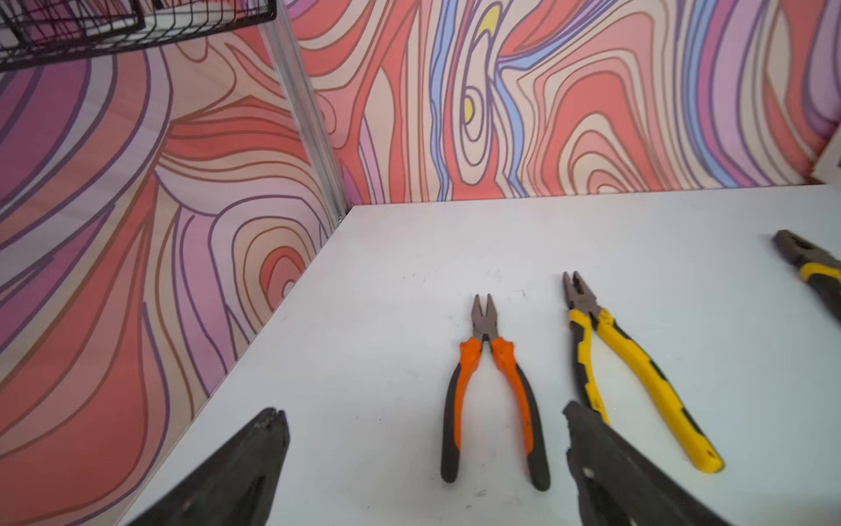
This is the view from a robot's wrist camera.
How distant is the long-nosed orange pliers located at <486, 333> from the gripper fingertips in centimeters? Answer: 19.5
Is the yellow-and-black-handled steel combination pliers located at <588, 316> beyond where the jaws end up after a 10cm advance along their pointing direction? Reply YES or NO. Answer: YES
how far is the yellow-and-black-handled steel combination pliers located at <588, 316> off the gripper centerline, left or right in centimeters? Positive means right. Answer: 15.6
